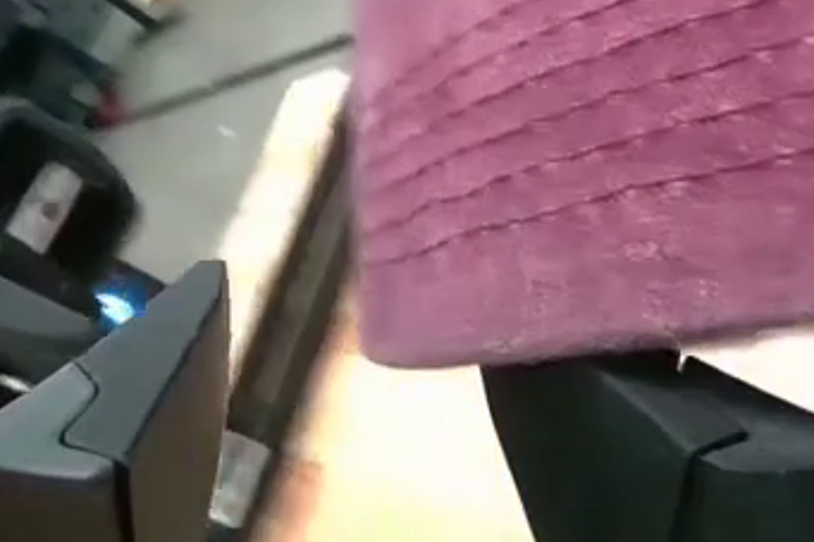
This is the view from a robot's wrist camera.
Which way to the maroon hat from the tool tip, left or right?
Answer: Right.
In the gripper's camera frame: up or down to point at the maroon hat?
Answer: Up.
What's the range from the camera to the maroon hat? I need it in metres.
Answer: Roughly 0.078 metres.
